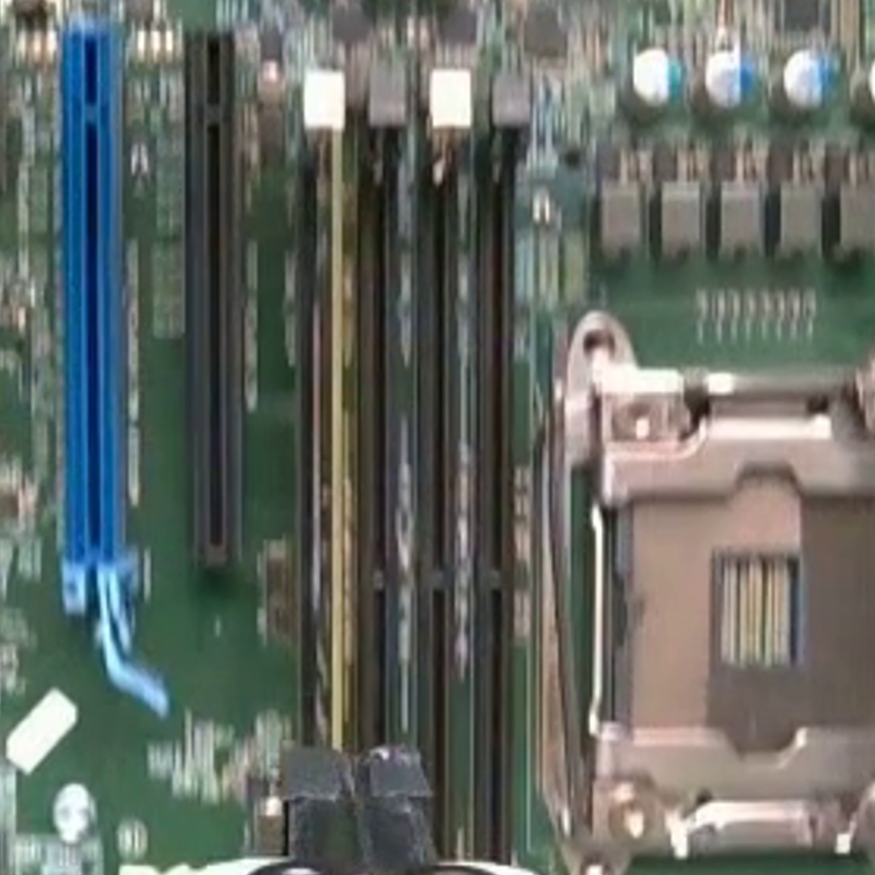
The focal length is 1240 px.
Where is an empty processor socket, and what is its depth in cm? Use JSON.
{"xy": [754, 600], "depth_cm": 21.7}
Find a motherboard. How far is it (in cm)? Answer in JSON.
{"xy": [1, 393], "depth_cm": 21.6}
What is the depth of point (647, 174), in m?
0.216
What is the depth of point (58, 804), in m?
0.217
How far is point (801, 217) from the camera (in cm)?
21.2
